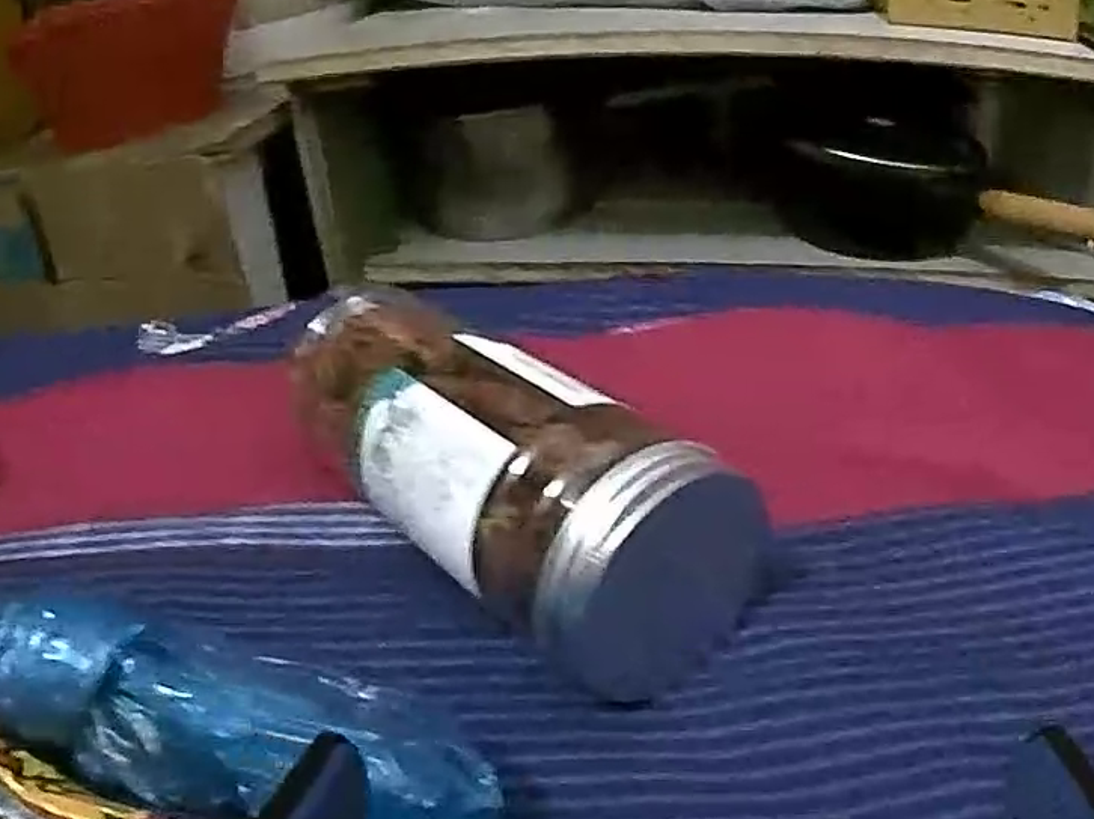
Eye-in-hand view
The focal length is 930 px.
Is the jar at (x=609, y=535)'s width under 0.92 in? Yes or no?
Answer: No.
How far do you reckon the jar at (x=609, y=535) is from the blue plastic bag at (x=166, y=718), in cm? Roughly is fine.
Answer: Looks like 10 cm.
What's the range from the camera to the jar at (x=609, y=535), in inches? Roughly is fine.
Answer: The depth is 7 in.
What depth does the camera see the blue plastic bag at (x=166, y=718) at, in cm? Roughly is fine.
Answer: Estimated at 16 cm.
